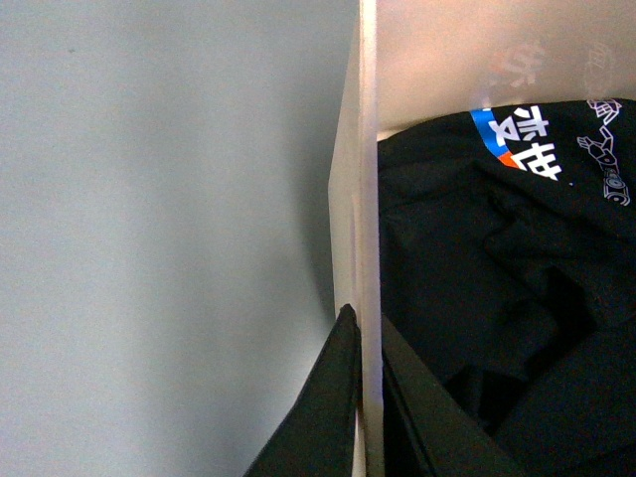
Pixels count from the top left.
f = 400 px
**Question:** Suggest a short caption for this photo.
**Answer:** Dark cloth beside a pale panel edge

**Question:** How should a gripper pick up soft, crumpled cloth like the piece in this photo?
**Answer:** Pinch a fold gently

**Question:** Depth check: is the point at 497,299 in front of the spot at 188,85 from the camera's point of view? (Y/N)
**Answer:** Y

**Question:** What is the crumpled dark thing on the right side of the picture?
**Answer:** Black fabric

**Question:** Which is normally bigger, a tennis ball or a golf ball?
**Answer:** A tennis ball

